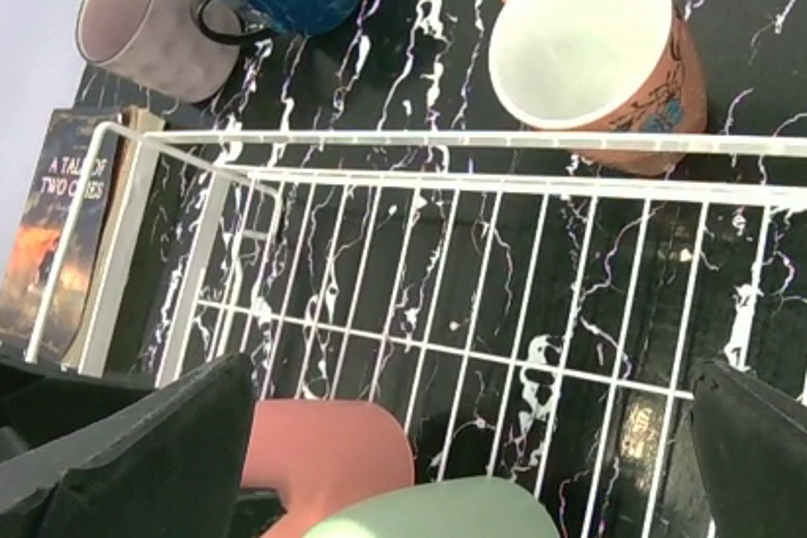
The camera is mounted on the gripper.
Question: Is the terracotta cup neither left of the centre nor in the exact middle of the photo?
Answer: yes

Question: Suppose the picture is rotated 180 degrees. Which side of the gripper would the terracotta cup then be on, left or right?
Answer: left

